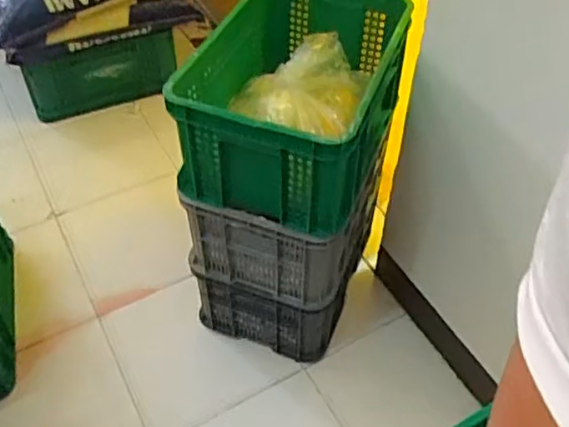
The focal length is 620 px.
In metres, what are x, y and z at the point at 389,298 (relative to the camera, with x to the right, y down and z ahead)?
(0.283, 0.229, 1.679)

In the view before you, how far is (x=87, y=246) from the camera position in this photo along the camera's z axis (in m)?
1.742

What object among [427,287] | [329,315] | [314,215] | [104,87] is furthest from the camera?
[104,87]

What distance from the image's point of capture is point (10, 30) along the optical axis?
1.677 metres

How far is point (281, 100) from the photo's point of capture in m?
1.204

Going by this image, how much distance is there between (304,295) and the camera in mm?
1298

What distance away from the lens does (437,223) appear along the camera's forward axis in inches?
64.91

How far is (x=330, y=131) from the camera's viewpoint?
1.249 m

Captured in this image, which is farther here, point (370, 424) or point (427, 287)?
point (427, 287)

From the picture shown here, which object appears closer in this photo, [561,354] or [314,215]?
[561,354]

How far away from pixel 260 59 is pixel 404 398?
847 millimetres

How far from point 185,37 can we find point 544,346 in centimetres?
215.7

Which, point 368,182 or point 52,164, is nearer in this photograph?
point 368,182

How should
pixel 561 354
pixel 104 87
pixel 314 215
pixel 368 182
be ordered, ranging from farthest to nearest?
pixel 104 87 → pixel 368 182 → pixel 314 215 → pixel 561 354

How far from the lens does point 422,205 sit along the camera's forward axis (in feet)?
5.303

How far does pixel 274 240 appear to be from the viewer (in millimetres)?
1202

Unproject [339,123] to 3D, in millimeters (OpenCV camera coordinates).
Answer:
(108, -179, 1218)

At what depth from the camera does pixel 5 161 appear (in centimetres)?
190.0

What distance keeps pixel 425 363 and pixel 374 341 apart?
0.133 meters

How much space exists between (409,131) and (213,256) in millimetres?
560

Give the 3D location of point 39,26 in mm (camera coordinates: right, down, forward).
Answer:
(-664, -508, 1682)

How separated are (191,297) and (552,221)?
4.545 feet

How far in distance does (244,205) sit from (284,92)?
24.1 centimetres
